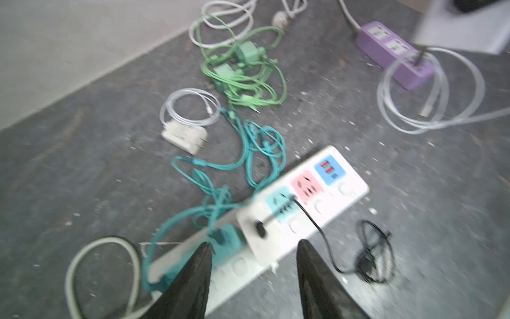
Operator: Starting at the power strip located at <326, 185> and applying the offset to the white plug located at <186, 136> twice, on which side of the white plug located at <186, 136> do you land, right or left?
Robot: left
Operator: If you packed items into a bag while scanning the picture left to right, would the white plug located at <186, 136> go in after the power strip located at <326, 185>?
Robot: no
